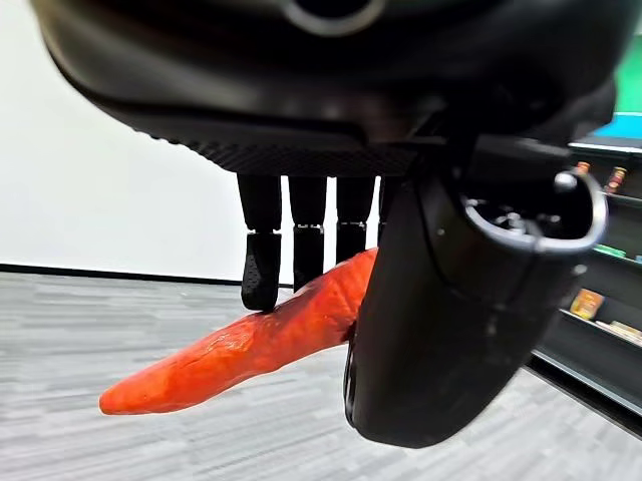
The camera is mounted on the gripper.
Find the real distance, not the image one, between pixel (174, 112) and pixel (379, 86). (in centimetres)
4 cm
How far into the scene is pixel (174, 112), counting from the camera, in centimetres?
6 cm
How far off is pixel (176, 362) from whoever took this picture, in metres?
0.12 m
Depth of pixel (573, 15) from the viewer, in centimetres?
4 cm
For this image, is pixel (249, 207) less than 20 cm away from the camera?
Yes
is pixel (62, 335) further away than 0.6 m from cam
Yes
